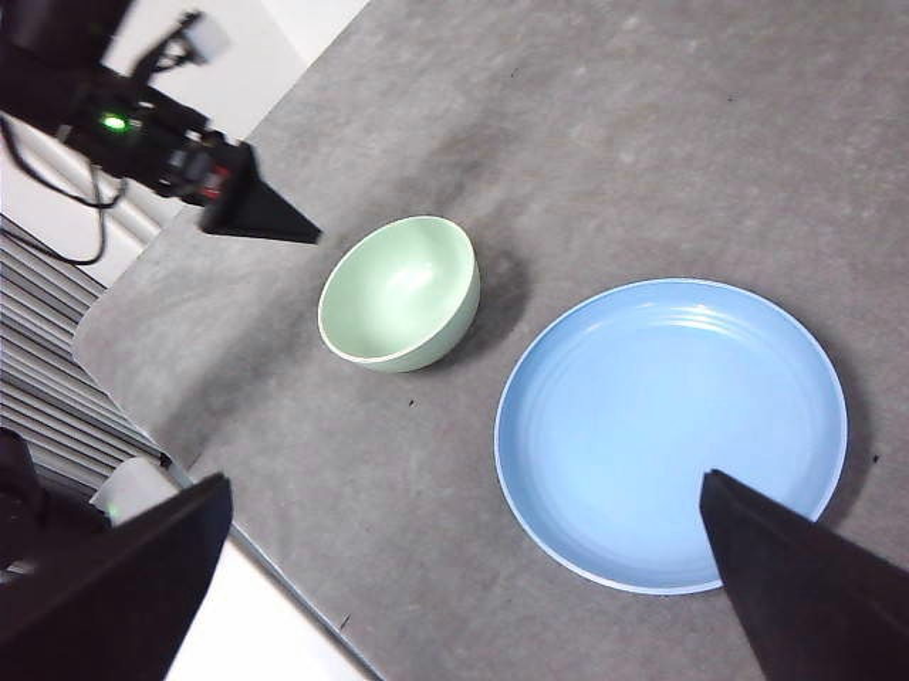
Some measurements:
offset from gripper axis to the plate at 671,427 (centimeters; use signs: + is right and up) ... 12.4, -12.0
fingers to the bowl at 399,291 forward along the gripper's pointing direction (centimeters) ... 42.5
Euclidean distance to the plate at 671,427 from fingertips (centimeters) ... 29.5
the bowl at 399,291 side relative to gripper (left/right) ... left
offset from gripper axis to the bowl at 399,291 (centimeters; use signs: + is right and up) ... -5.7, -8.9
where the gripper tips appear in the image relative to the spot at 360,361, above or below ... below
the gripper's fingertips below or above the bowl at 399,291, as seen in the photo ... below
